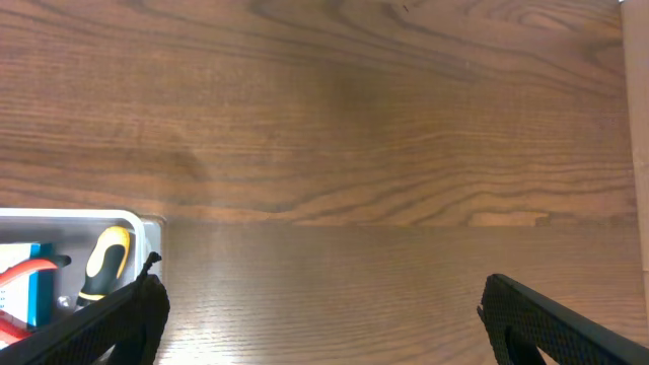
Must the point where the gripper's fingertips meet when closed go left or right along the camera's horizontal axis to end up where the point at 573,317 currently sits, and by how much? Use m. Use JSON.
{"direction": "right", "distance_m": 0.053}

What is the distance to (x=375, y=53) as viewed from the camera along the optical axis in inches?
16.37

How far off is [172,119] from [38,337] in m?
0.33

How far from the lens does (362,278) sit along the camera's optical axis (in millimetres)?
385

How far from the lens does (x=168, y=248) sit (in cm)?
34.7

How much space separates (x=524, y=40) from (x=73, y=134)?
1.908 feet

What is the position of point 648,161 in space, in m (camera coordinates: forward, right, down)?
(0.469, 0.470, -0.028)

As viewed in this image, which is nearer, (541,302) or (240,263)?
(541,302)

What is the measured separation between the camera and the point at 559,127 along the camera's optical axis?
46.4cm

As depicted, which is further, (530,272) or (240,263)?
(530,272)

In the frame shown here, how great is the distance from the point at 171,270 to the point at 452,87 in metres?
0.41

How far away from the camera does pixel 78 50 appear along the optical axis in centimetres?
34.6

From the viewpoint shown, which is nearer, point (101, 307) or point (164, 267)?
point (101, 307)

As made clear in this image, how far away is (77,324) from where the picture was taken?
6.4 centimetres

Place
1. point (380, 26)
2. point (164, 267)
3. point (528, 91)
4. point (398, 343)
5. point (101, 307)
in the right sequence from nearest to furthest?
point (101, 307), point (164, 267), point (398, 343), point (380, 26), point (528, 91)

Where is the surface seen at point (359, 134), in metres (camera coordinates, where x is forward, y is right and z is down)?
(0.402, 0.046, -0.057)

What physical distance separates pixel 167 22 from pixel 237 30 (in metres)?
0.08

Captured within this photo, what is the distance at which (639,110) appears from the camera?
0.48m

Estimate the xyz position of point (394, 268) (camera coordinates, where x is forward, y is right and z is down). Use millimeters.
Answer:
(394, 88, 104)

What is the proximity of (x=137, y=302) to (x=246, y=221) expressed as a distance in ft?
0.94

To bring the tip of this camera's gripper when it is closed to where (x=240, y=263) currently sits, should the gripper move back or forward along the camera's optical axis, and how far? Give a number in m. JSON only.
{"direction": "forward", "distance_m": 0.265}

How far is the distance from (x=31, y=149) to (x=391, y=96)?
0.40m

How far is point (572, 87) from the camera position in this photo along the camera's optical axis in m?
0.47

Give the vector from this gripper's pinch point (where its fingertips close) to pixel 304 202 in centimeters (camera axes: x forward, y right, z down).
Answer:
(28.6, -1.9, -1.1)

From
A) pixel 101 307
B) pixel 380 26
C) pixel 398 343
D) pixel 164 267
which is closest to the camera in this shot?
pixel 101 307

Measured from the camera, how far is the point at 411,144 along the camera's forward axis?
415mm

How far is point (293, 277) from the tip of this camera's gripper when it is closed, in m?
0.29
